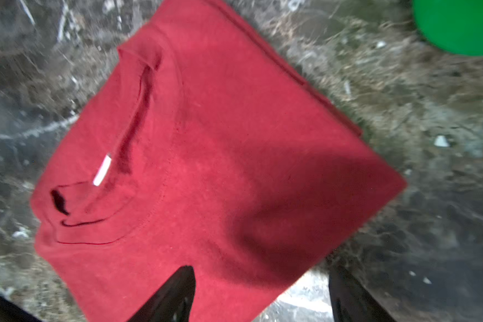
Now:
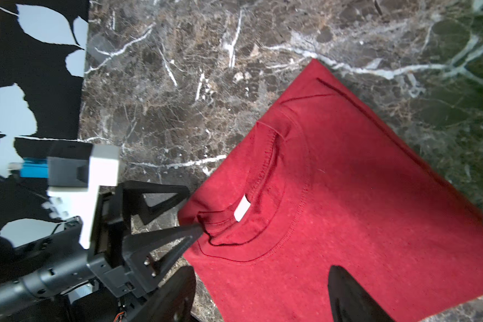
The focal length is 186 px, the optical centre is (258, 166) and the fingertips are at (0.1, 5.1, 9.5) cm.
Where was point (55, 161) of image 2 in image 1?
out of view
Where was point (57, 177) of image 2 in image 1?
out of view
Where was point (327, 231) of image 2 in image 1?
[202, 178]
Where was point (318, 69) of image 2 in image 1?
out of view
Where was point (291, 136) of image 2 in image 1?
[162, 66]
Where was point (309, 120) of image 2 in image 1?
[181, 43]
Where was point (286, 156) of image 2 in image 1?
[158, 92]
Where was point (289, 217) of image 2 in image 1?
[160, 170]
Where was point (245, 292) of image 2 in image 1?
[117, 283]
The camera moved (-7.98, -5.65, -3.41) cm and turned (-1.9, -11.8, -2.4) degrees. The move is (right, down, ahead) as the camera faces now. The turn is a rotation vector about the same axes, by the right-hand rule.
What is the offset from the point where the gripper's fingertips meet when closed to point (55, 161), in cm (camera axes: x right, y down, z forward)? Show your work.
In image 1: out of view, so can't triangulate
Depth ≈ 16.1 cm
Right of the camera = (x - centre x) * depth / focal length = (55 - 258) * 16.1 / 186 = -17.6 cm
Down from the camera = (y - centre y) * depth / focal length = (161 - 166) * 16.1 / 186 = -0.4 cm
From the fingertips = (right, down, depth) - fingertips = (-17.6, -0.4, 16.1) - (0.1, 5.1, 9.5) = (-17.7, -5.5, 6.6) cm
Would closing now pinch that exact spot? no
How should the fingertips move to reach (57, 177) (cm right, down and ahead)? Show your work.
In image 1: out of view, so can't triangulate
Depth ≈ 16.5 cm
Right of the camera ≈ -18.0 cm
Down from the camera ≈ 0.9 cm
From the fingertips = (right, down, depth) - fingertips = (-18.0, 0.9, 16.5) - (0.1, 5.1, 9.5) = (-18.1, -4.2, 7.0) cm
Would closing now pinch that exact spot? no
